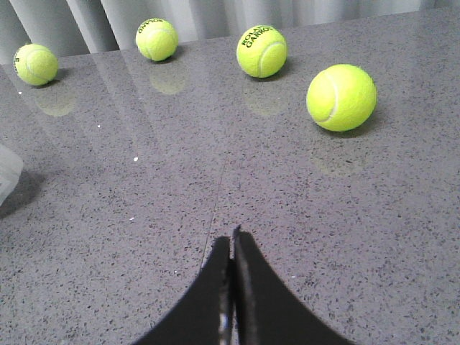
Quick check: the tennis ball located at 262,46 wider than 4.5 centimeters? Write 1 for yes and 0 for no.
1

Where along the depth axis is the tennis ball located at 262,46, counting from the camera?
around 45.1 centimeters

